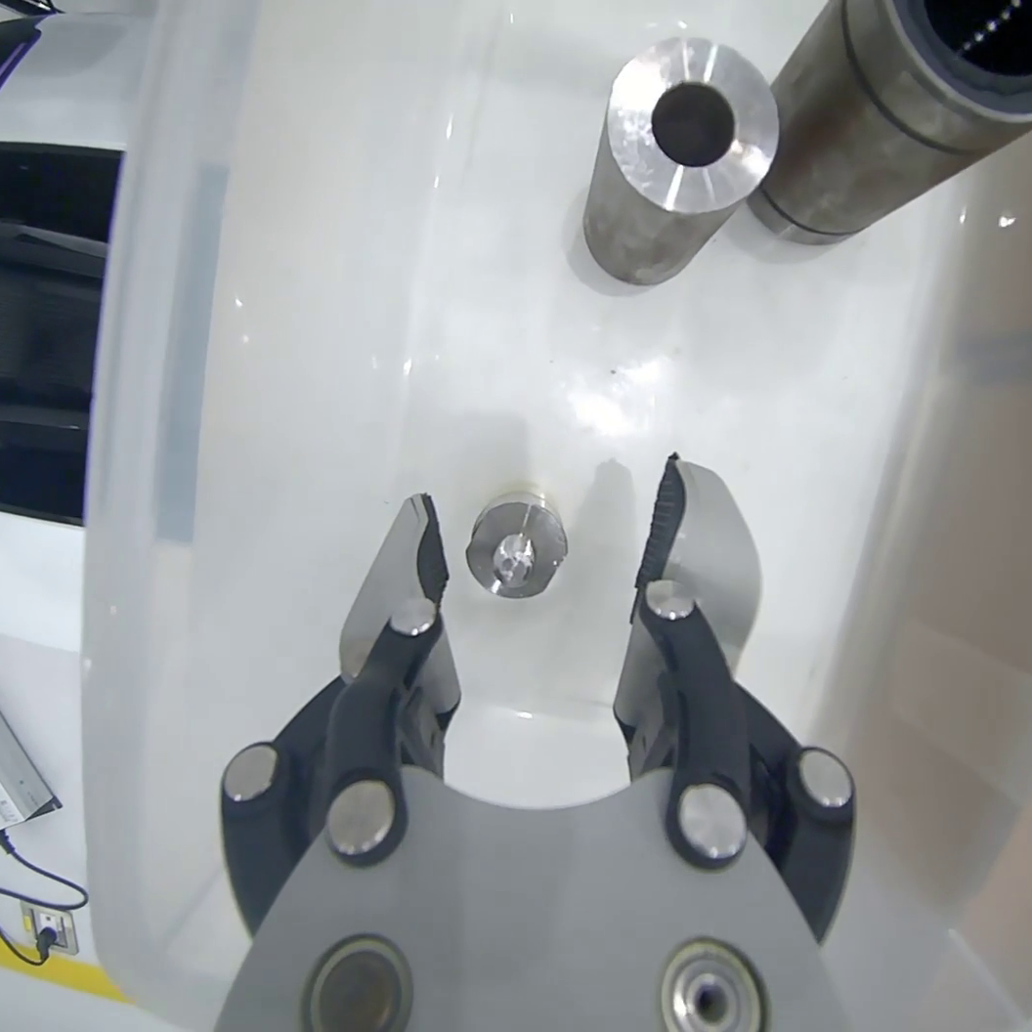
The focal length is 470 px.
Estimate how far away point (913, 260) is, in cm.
14.9
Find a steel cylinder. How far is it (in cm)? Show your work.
Position in the image: (688, 138)
Endpoints: (599, 145), (759, 182)
Apparent span = sqrt((759 - 599)^2 + (182 - 145)^2) = 164 px
Real span ≈ 3.6 cm
Depth = focal length * real span / apparent span = 470 * 3.6 / 164 = 10.3 cm
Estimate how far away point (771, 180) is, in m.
0.129
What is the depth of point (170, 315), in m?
0.148
